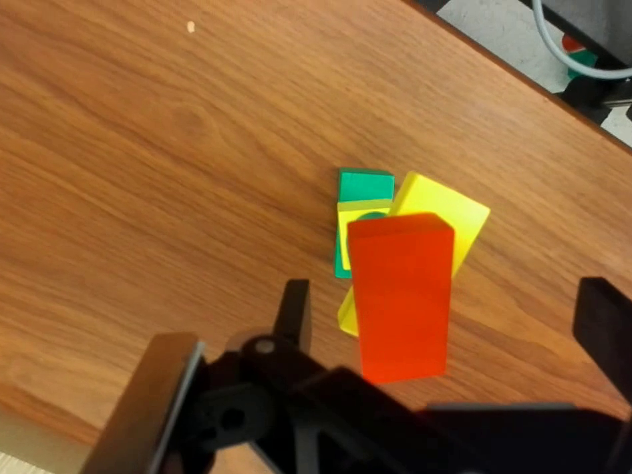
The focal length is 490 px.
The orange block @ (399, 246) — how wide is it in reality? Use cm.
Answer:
2.8 cm
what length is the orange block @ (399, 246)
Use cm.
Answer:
5.2 cm
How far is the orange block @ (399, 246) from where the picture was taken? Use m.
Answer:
0.136 m
